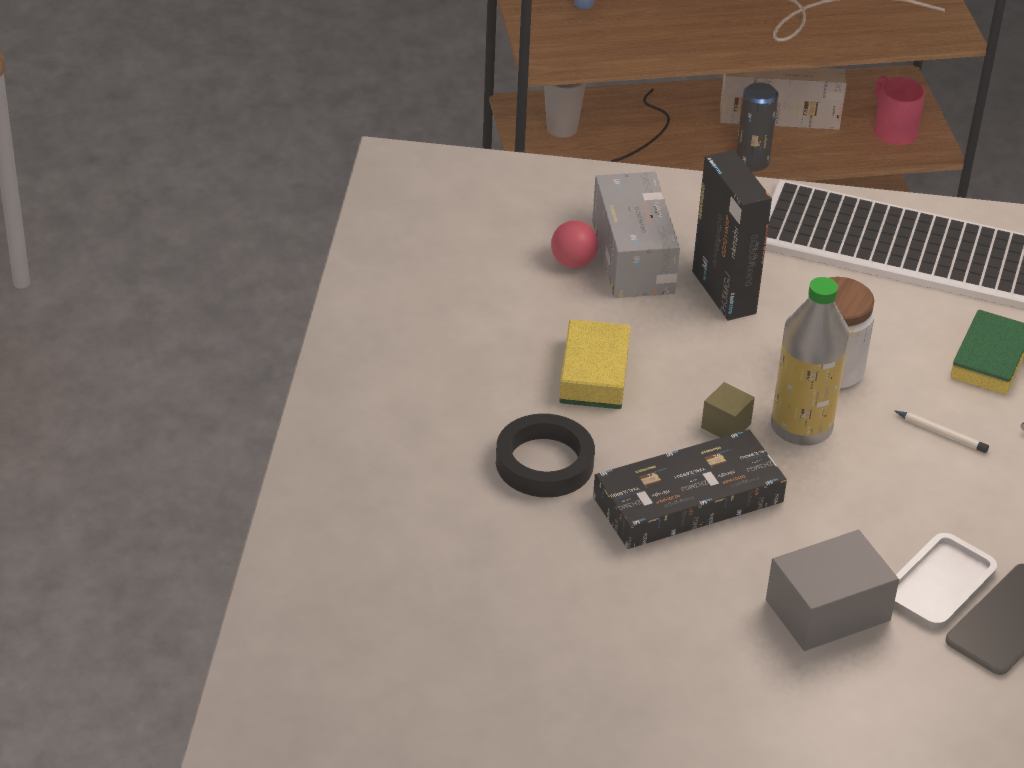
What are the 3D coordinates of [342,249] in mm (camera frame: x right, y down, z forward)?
(-203, -161, 2905)

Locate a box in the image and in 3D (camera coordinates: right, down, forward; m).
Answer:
[731, 234], at (0.250, -0.170, 2.763)

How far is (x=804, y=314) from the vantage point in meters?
2.586

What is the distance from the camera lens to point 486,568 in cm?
252.3

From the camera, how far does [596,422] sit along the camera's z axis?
269.5cm

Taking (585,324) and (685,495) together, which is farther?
(585,324)

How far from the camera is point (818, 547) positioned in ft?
8.118

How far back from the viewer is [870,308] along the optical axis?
269.0cm

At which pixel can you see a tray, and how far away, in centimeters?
(942, 580), 252.9 centimeters

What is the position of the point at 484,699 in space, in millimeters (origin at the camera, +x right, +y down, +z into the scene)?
(-27, 311, 2391)

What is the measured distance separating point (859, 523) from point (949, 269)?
1.444 ft

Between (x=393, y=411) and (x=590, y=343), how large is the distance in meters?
0.237

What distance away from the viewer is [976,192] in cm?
440.7

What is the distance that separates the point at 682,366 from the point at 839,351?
23.3 cm

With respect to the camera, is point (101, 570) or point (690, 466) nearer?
point (690, 466)

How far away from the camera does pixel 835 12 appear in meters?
3.668

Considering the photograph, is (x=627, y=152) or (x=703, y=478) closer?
(x=703, y=478)

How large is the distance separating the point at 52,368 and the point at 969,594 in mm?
1921

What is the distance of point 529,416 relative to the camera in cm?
266.3
